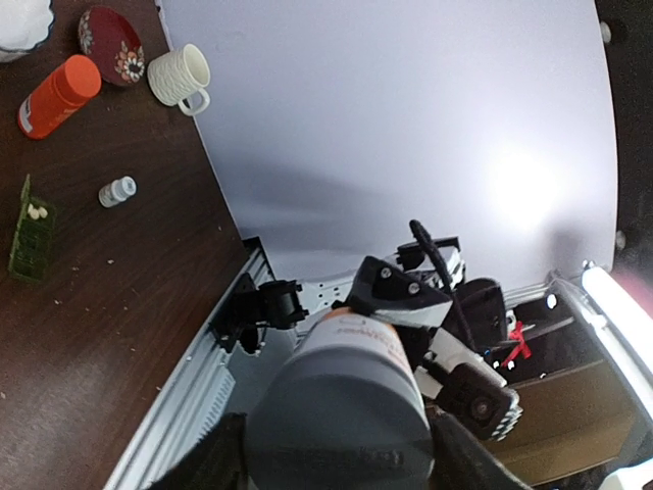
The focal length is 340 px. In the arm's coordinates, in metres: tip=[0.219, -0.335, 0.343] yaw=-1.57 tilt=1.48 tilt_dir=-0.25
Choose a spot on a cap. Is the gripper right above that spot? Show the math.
Cap: at (78, 79)
Going straight down, the gripper lands at: (339, 433)
Gap right in the image ≈ -0.166 m
Gap up in the image ≈ 0.262 m
Image right, in the arm's axes = (cos(yaw), sin(yaw)) = (cos(-1.57), sin(-1.57)) = (0.001, -1.000)
Image up, in the arm's axes = (-sin(yaw), cos(yaw)) = (1.000, 0.001)
Move = gap right · image right + gap up · image up = -0.166 · (0.001, -1.000) + 0.262 · (1.000, 0.001) = (0.262, 0.166) m
Goal = tip + move = (0.219, -0.335) + (0.262, 0.166) = (0.481, -0.169) m
Length of the move = √(0.262² + 0.166²) = 0.310 m
Lined up (within 0.02 m)? 0.310 ≥ 0.02, so no
